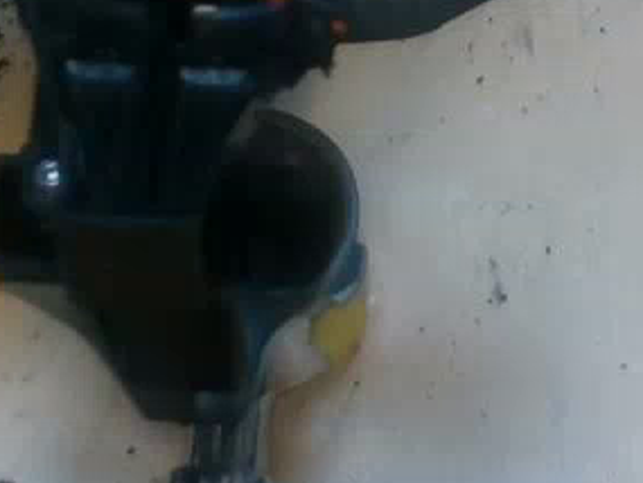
Work out how far pixel (x=438, y=71) is from the camera's viewpoint.
35.2 centimeters
I'd like the distance from the camera to pixel (x=285, y=418).
31.1 centimeters
Give me the depth of pixel (x=497, y=323).
31.7 centimeters
Measure pixel (x=626, y=434) to pixel (x=409, y=48), straight line.
11.7 centimeters
Estimate the true distance between pixel (x=497, y=323) and pixel (x=438, y=71).
7.3 centimeters
i need the depth for pixel (x=580, y=346)
31.3 centimeters
Please tell me the depth of pixel (x=626, y=434) as seen from the camera.
30.2 centimeters
